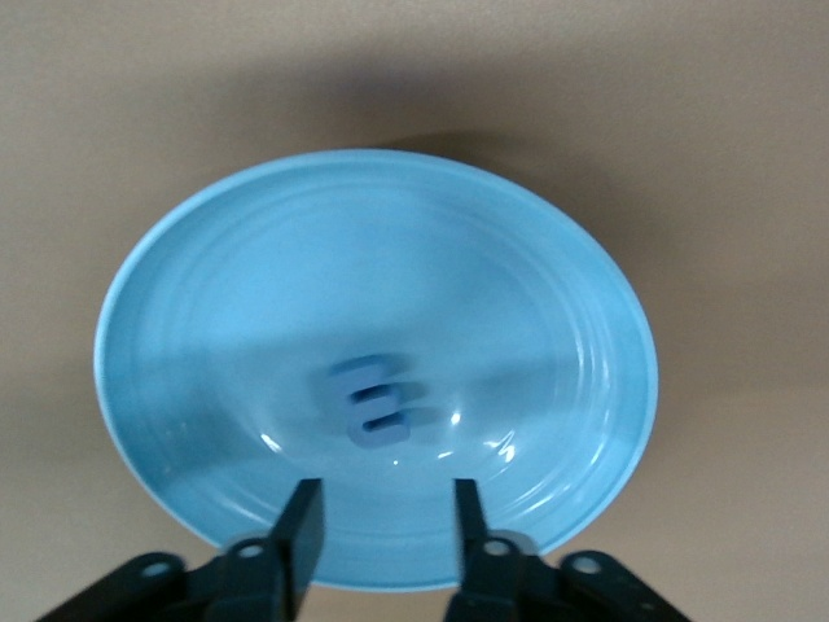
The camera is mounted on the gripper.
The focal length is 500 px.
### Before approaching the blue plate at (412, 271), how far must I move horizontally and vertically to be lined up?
8mm right; 77mm up

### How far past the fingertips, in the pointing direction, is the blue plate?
15mm

